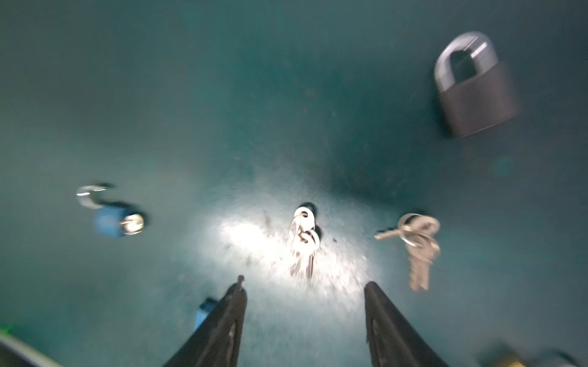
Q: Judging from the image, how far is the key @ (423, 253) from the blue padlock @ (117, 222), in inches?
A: 10.1
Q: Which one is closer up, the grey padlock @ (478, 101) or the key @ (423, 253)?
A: grey padlock
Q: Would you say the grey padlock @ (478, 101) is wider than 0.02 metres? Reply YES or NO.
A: YES.
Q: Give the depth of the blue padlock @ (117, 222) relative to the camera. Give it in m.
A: 0.188
